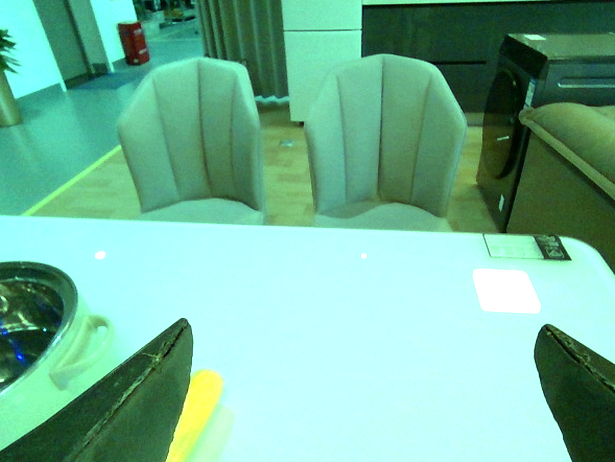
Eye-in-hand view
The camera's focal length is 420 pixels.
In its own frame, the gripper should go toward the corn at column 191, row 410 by 15.0cm left and 29.0cm down.
